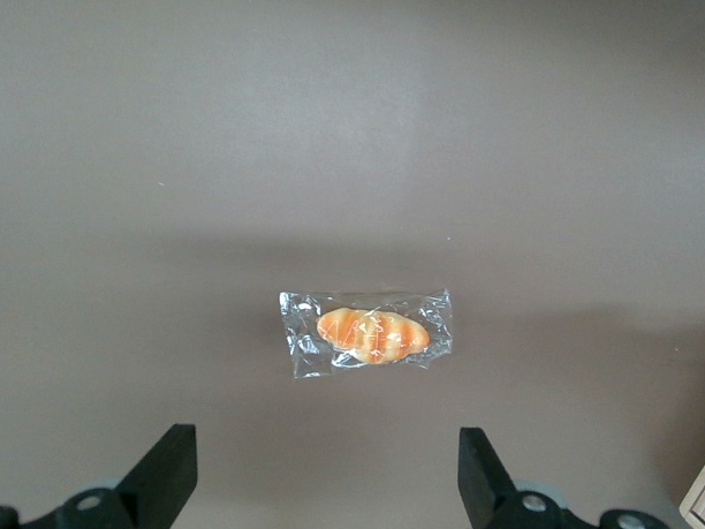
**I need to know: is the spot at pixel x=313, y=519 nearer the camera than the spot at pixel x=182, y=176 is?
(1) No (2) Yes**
1

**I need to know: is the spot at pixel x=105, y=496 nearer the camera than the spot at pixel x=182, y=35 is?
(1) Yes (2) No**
1

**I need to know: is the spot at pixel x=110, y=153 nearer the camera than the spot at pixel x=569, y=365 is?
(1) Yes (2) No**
1

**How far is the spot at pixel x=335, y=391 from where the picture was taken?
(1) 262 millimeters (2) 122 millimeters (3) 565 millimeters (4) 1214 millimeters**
3

